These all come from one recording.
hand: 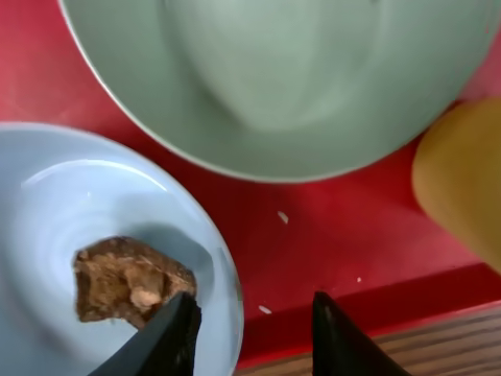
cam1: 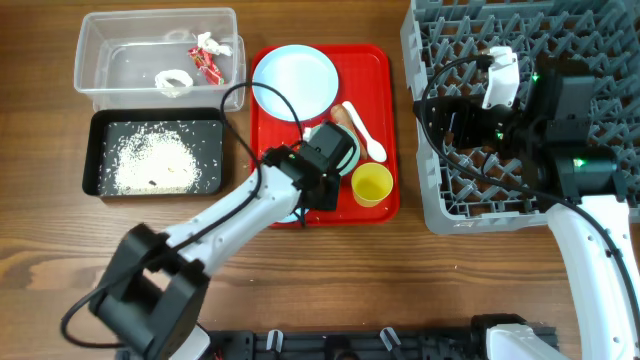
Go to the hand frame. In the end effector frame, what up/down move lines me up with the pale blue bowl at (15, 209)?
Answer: up by 11 mm
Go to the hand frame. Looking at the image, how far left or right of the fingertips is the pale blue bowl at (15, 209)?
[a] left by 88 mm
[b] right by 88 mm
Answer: a
